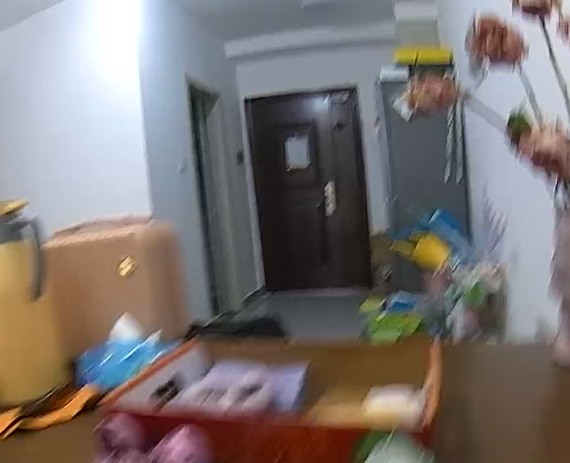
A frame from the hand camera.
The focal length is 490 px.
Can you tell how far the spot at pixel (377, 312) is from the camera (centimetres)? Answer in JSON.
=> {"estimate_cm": 320.9}
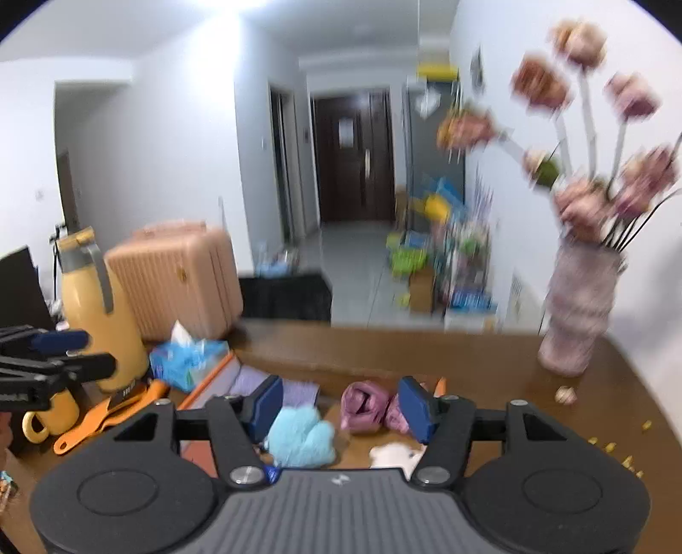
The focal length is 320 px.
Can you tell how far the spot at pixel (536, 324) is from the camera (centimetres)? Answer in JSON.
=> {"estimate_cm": 106.4}
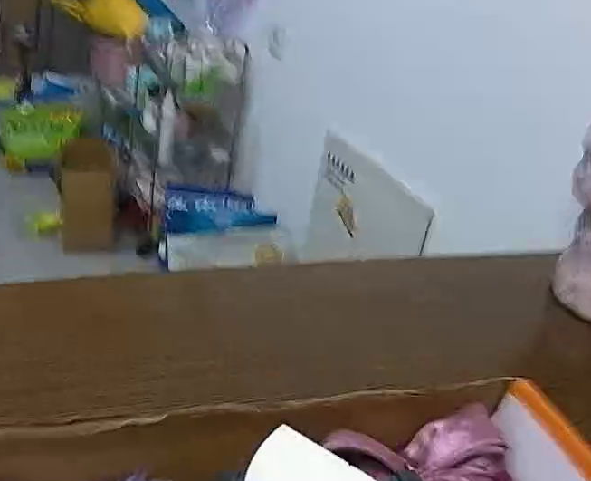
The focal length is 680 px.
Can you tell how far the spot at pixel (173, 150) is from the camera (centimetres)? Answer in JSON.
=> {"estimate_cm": 198.8}
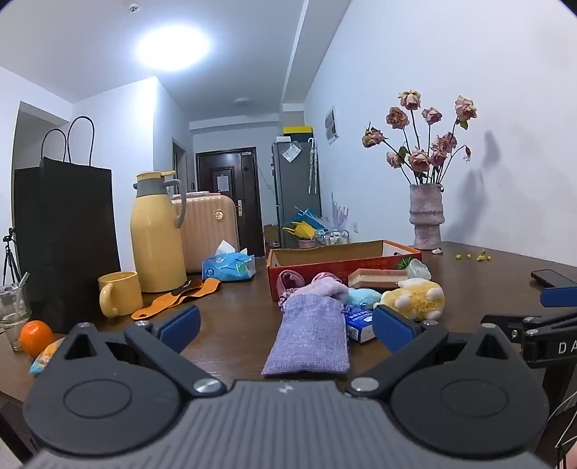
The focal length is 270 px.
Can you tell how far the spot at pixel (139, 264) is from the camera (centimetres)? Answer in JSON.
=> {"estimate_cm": 61.5}
